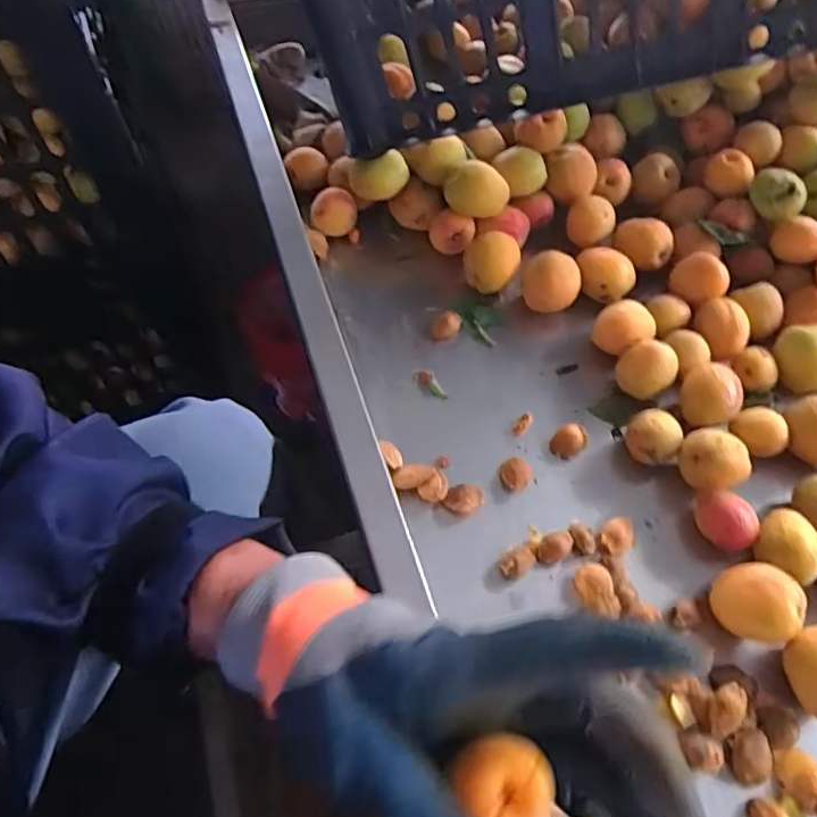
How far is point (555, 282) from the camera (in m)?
0.53
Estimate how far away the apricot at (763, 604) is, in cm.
40.0
